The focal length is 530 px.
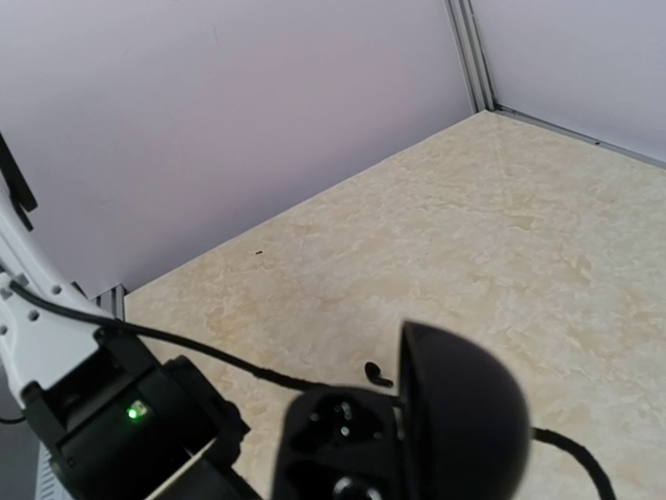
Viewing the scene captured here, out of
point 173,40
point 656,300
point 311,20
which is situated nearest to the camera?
point 656,300

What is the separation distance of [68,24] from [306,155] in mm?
430

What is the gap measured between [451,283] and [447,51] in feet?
1.752

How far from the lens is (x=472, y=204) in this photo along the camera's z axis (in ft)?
2.246

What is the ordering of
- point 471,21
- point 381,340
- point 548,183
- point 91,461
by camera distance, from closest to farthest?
point 91,461 → point 381,340 → point 548,183 → point 471,21

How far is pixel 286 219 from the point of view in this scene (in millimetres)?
841

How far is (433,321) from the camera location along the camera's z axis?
53.4cm

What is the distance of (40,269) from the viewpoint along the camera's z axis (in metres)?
0.258

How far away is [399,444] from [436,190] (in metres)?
0.693

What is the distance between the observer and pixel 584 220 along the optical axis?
57.5cm

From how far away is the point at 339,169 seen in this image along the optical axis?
3.054 ft

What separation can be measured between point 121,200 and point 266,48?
13.09 inches

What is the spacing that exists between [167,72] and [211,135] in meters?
0.122

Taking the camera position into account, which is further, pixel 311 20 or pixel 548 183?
pixel 311 20

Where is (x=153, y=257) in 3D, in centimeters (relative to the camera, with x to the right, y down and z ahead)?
(-29.3, 1.3, 86.8)

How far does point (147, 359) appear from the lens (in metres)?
0.240

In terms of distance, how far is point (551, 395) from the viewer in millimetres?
410

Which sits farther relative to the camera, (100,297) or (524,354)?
(100,297)

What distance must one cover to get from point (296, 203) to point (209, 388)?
0.693 m

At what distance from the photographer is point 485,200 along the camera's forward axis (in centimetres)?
68.4

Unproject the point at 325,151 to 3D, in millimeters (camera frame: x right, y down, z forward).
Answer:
(-4, -170, 907)

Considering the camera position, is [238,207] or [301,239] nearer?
[301,239]

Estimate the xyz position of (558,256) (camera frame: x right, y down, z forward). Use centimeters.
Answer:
(24.7, 0.7, 54.2)
